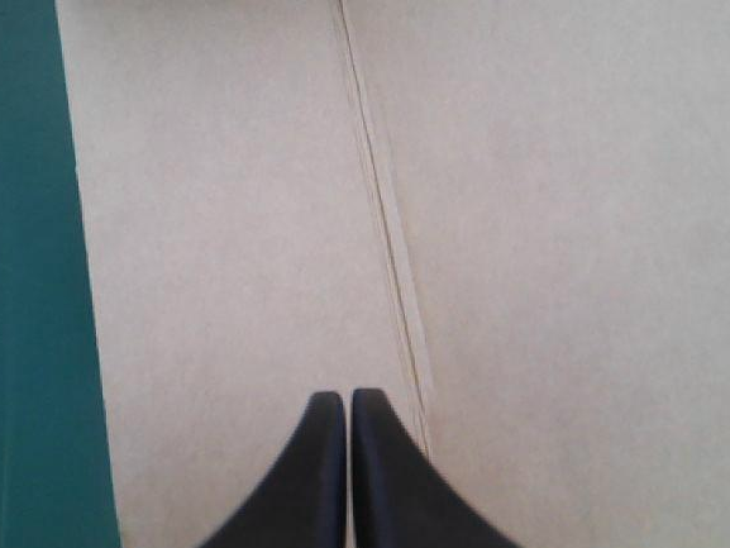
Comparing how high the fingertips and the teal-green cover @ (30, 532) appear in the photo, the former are higher.
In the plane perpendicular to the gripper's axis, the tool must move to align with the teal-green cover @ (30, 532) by 0.116 m left and 0.101 m down.
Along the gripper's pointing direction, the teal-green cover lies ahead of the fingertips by 0.085 m.
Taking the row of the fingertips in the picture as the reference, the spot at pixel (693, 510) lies below it.
